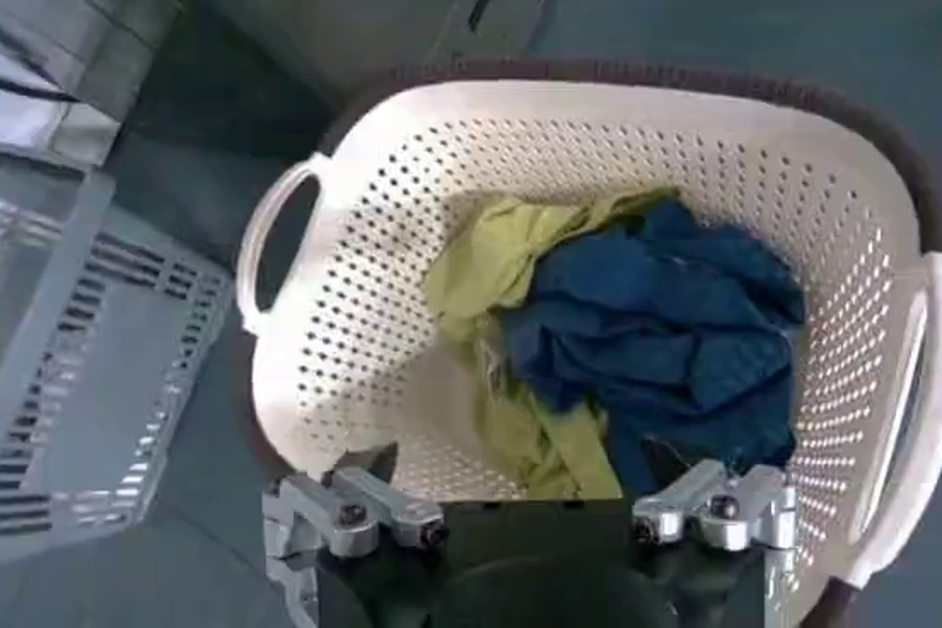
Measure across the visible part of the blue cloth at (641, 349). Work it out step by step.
Physical span: about 22.7 cm
Opposite edges: (518, 375), (803, 316)
Span in the image = sqrt((803 - 518)^2 + (375 - 316)^2) = 291 px
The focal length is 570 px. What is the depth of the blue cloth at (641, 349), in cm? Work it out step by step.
Depth = focal length * physical span / span in the image = 570 * 22.7 / 291 = 44.5 cm
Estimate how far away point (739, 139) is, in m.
0.350
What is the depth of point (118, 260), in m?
0.539
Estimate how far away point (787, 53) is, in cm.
50.7
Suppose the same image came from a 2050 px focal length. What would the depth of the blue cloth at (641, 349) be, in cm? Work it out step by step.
Depth = focal length * physical span / span in the image = 2050 * 22.7 / 291 = 159.9 cm
